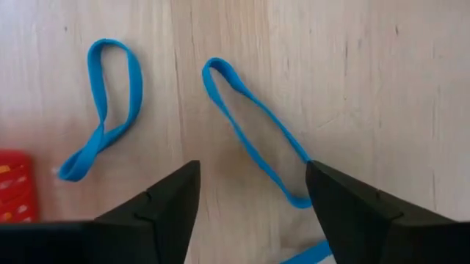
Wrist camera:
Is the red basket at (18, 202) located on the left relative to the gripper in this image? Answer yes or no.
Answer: yes
